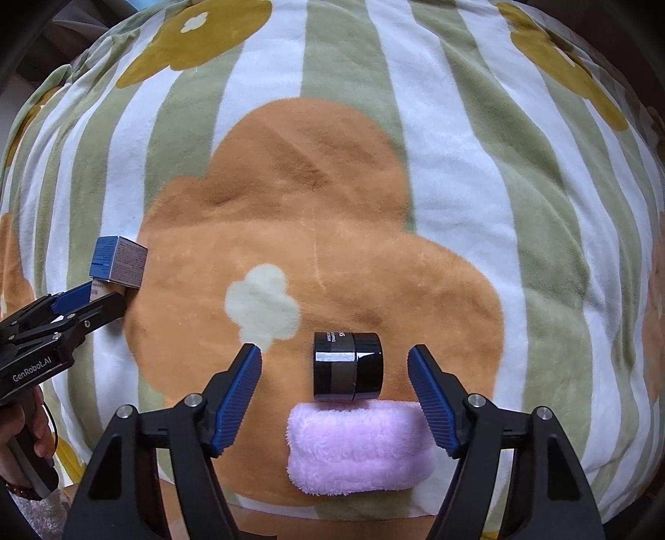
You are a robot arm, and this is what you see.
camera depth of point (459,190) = 0.130 m
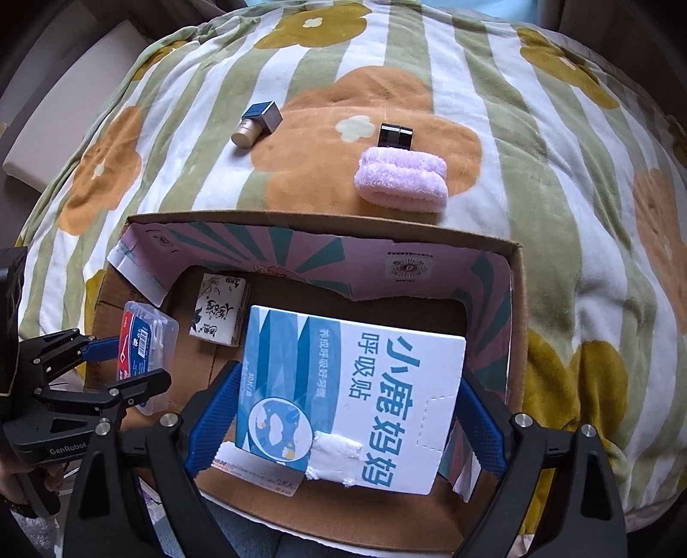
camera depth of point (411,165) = 0.196 m
